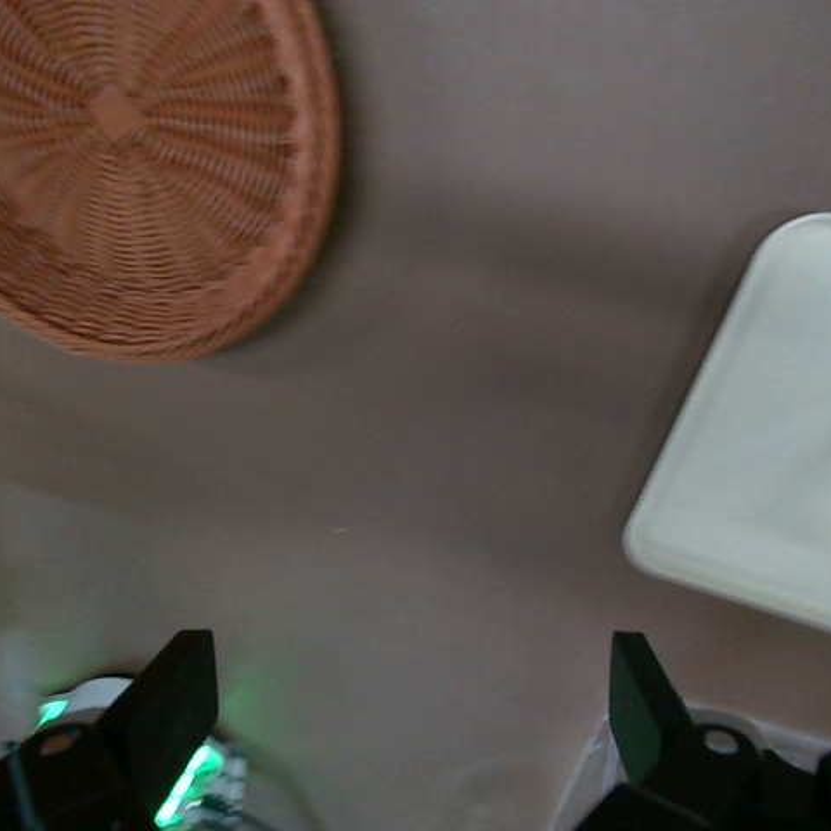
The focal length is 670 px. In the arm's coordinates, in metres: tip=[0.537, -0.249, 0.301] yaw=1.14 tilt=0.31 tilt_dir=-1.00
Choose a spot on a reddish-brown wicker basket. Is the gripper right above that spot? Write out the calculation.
Reddish-brown wicker basket: at (103, 156)
Going straight down, the gripper lands at: (524, 316)
Offset right in the image ≈ -0.264 m
Offset up in the image ≈ 0.099 m
Image right, in the arm's axes = (cos(yaw), sin(yaw)) = (cos(1.14), sin(1.14)) = (0.418, 0.909)
Image up, in the arm's axes = (-sin(yaw), cos(yaw)) = (-0.909, 0.418)
Move = offset right × image right + offset up × image up = -0.264 × (0.418, 0.909) + 0.099 × (-0.909, 0.418) = (-0.200, -0.199) m
New position = tip + move = (0.537, -0.249) + (-0.200, -0.199) = (0.337, -0.448) m
Length of the move = √((-0.200)² + (-0.199)²) = 0.282 m
Lined up (within 0.02 m)? 0.282 ≥ 0.02, so no
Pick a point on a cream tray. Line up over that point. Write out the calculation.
Cream tray: at (774, 483)
Going straight down, the gripper lands at: (524, 316)
Offset right in the image ≈ 0.173 m
Offset up in the image ≈ -0.111 m
Image right, in the arm's axes = (cos(yaw), sin(yaw)) = (cos(1.14), sin(1.14)) = (0.418, 0.909)
Image up, in the arm's axes = (-sin(yaw), cos(yaw)) = (-0.909, 0.418)
Move = offset right × image right + offset up × image up = 0.173 × (0.418, 0.909) + (-0.111) × (-0.909, 0.418) = (0.173, 0.111) m
New position = tip + move = (0.537, -0.249) + (0.173, 0.111) = (0.710, -0.138) m
Length of the move = √(0.173² + 0.111²) = 0.206 m
Lined up before the move (within 0.02 m)? 0.206 ≥ 0.02, so no
